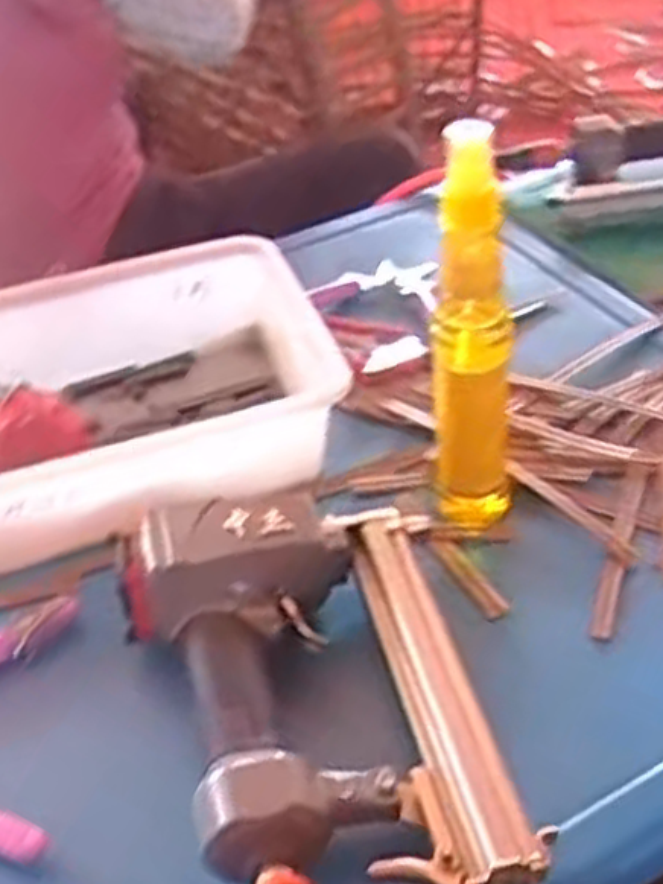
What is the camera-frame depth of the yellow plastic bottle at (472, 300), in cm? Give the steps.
Opposite edges: (472, 119), (472, 531)
Actual span parallel to the image plane ≈ 21.5 cm
Apparent span = 531 - 119 = 412 px
Focal length ≈ 1090 px
Depth = focal length · actual span / apparent span = 1090 · 21.5 / 412 = 56.9 cm
